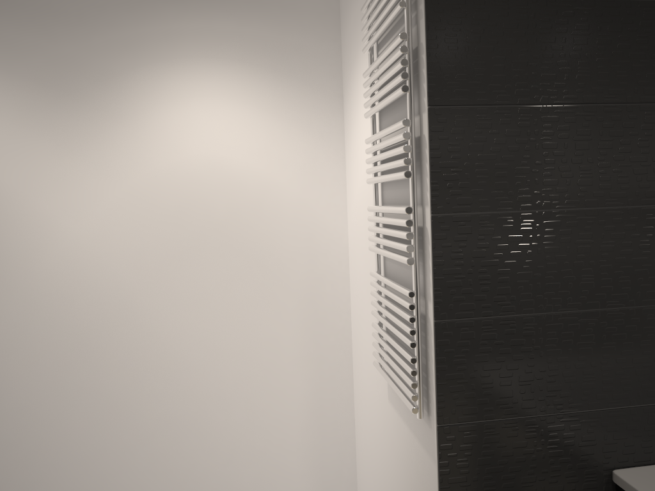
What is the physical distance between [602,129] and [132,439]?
227 centimetres

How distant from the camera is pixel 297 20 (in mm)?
2583

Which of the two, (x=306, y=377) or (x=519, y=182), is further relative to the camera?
(x=306, y=377)

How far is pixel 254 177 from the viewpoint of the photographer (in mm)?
2582

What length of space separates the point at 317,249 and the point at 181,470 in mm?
1186

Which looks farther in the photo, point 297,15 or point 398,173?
point 297,15

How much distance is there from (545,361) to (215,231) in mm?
1545

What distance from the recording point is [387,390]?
2.03 meters

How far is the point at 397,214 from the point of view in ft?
5.88

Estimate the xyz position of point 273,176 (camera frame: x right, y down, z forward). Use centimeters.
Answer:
(-25, -23, 260)

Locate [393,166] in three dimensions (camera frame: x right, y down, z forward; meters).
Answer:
(0.19, -0.17, 1.62)

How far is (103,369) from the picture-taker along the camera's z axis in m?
2.52

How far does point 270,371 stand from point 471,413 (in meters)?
1.30

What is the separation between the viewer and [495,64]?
148cm

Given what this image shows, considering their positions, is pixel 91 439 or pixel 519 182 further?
pixel 91 439

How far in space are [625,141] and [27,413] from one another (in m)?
2.55

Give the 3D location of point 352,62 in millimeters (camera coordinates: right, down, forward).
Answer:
(106, -688, 2379)

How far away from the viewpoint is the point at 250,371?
103 inches

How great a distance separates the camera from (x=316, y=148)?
8.59 ft

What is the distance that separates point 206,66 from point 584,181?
169cm

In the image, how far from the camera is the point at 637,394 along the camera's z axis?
158cm
